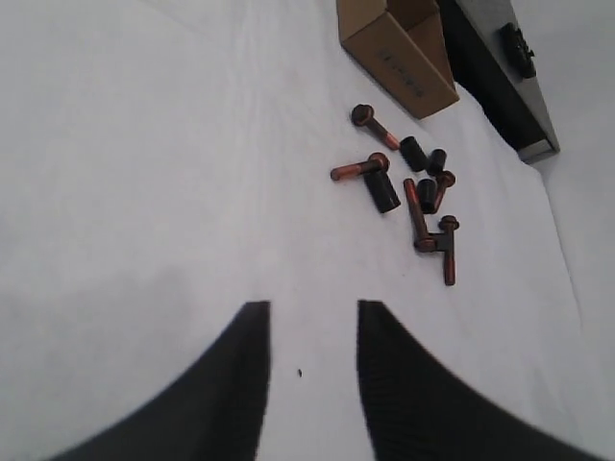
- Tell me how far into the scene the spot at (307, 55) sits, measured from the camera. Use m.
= 0.401
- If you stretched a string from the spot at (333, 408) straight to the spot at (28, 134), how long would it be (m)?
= 0.212
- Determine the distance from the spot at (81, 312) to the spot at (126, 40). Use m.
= 0.146
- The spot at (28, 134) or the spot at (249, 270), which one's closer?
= spot at (28, 134)
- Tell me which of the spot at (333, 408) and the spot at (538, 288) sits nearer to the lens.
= spot at (333, 408)
